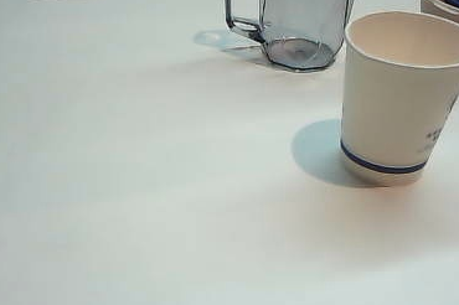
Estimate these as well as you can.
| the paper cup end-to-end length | 101 mm |
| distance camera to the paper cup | 314 mm |
